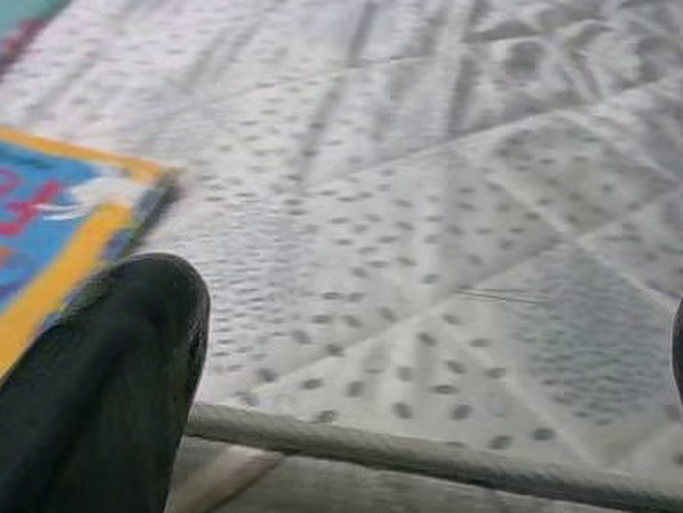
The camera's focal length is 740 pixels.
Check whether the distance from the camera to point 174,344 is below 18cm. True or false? true
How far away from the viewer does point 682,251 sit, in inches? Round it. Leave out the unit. 14
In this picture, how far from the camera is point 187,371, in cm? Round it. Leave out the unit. 9
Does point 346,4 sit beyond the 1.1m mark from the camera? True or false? false
